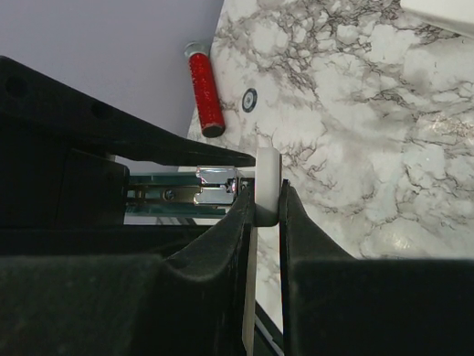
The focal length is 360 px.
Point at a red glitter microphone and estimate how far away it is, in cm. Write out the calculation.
Pixel: (213, 124)
Opposite edges: (194, 92), (216, 87)
Size in the image = √((216 − 194)² + (92 − 87)²) = 23 px
Real size ≈ 4.2 cm
Depth = focal length × real size / size in the image = 360 × 4.2 / 23 = 65.7 cm
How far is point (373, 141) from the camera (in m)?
0.370
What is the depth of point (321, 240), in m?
0.090
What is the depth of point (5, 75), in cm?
12.8
